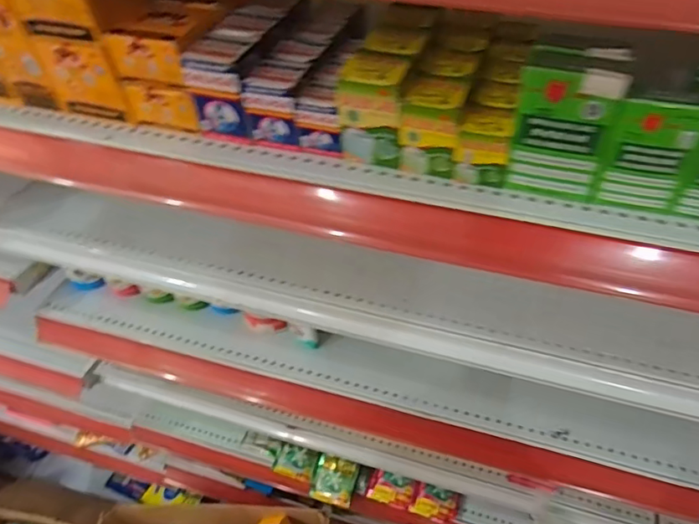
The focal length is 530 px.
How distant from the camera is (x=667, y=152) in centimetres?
32.1

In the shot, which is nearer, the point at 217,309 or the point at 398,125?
the point at 398,125

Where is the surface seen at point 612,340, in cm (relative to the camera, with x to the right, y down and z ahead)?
(25.5, 7.5, 49.4)

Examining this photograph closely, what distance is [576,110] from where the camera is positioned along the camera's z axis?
32.2cm

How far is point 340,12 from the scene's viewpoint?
1.600 ft

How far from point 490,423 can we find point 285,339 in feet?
0.910

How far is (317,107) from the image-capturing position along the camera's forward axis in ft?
1.303

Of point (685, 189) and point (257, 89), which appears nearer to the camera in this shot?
point (685, 189)

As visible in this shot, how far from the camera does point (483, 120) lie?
1.194 ft

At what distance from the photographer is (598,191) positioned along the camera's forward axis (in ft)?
1.170

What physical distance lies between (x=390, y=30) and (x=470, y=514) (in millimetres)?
763

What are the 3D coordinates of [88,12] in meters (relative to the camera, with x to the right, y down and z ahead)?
(-0.189, -0.183, 0.406)

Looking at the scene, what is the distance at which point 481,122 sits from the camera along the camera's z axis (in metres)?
0.363

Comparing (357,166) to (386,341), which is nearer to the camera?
(357,166)

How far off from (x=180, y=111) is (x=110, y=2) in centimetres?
8.8

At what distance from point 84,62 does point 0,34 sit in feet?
0.278

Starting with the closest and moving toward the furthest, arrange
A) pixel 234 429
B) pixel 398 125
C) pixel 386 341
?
pixel 398 125, pixel 386 341, pixel 234 429

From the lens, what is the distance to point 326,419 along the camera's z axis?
2.776 ft

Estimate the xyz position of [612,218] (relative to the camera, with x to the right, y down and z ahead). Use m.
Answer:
(0.186, -0.030, 0.361)

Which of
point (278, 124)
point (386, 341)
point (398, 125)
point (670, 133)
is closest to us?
point (670, 133)

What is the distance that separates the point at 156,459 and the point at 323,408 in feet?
2.085

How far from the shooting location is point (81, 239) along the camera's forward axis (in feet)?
2.164

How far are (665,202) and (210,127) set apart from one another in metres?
0.350
